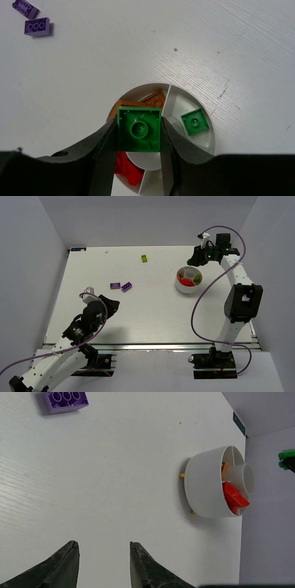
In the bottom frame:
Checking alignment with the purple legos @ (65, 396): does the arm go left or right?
left
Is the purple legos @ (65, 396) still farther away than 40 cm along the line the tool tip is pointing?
Nope
